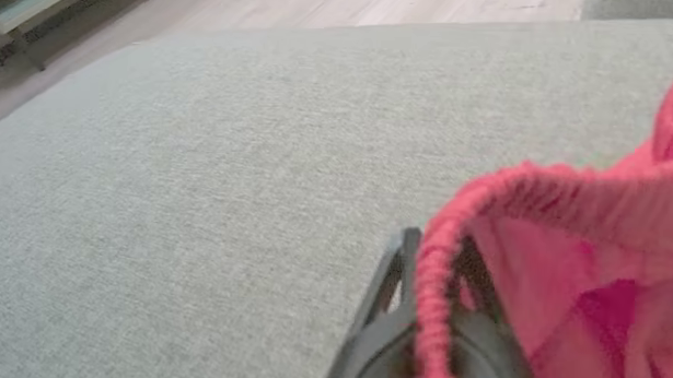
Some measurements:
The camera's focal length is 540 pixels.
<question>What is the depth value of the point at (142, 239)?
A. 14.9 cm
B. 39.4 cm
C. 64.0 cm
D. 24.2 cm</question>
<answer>D.</answer>
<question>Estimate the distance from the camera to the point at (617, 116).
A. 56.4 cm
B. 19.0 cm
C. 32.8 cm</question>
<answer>B.</answer>
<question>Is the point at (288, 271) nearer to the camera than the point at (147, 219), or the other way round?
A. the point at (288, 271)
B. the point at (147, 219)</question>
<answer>A.</answer>
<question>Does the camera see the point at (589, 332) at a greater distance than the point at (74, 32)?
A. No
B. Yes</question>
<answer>A.</answer>
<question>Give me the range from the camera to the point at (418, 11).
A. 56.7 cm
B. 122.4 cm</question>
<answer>B.</answer>
